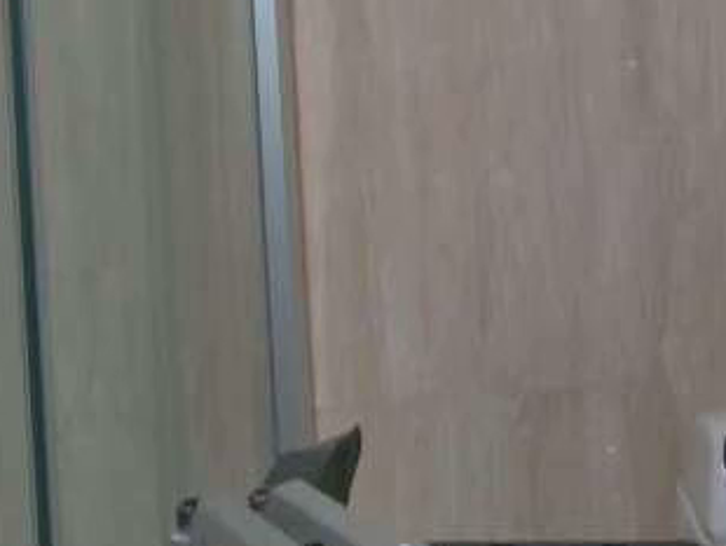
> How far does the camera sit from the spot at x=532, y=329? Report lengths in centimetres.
76.3cm
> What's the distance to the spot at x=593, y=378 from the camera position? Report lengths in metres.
0.747m
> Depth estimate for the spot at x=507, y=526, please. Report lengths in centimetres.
76.7cm
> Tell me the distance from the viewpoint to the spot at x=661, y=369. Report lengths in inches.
28.8in
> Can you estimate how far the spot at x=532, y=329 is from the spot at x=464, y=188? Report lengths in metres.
0.130m
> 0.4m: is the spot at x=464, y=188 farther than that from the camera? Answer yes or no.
yes
